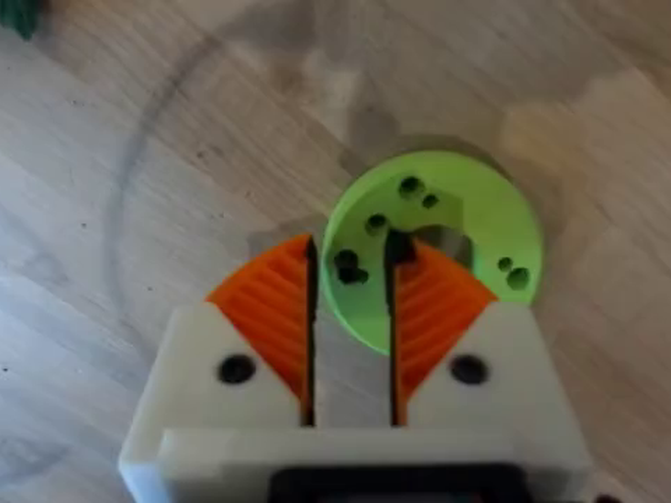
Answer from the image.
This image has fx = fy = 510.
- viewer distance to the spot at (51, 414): 259 millimetres
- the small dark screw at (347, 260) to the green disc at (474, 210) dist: 55 millimetres
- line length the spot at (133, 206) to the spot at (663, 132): 227 millimetres
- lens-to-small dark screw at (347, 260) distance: 212 millimetres
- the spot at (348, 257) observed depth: 213 millimetres
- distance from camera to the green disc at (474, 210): 202 millimetres
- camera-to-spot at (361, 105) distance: 209 millimetres
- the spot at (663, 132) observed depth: 211 millimetres
